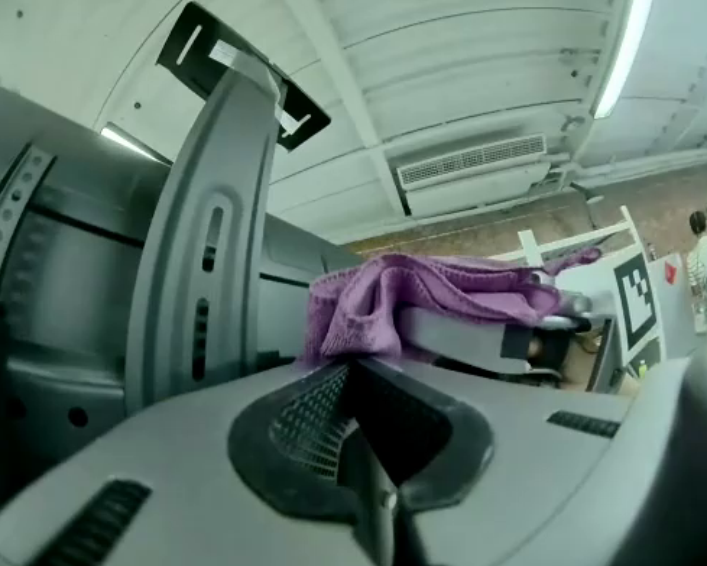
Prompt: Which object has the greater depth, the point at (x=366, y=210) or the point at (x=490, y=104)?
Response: point at (x=366, y=210)

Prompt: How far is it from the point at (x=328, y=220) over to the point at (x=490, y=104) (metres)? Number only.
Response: 2.06

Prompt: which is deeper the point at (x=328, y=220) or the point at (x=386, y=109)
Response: point at (x=328, y=220)

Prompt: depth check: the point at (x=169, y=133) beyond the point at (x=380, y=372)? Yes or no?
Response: Yes

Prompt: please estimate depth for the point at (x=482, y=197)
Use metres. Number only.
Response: 1.96

